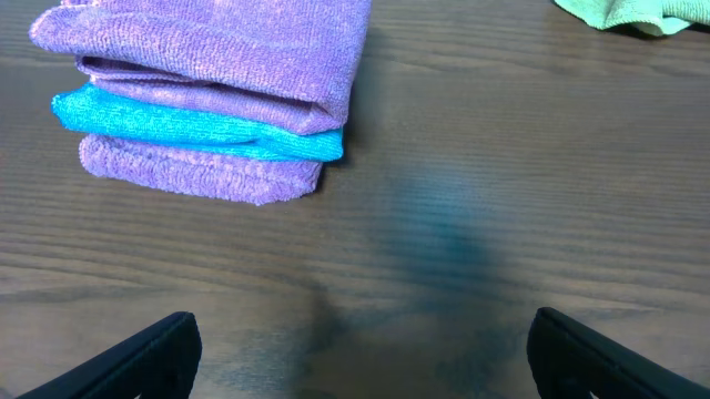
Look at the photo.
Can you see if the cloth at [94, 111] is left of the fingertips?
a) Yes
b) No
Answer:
a)
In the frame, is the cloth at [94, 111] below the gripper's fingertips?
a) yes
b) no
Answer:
b)
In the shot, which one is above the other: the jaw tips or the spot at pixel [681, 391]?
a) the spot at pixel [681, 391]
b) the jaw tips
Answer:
b)
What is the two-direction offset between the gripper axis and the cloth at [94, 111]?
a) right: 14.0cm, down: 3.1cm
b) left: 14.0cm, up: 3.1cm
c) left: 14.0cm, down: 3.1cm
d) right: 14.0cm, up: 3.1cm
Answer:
b)
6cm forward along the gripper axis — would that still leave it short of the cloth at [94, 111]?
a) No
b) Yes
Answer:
b)
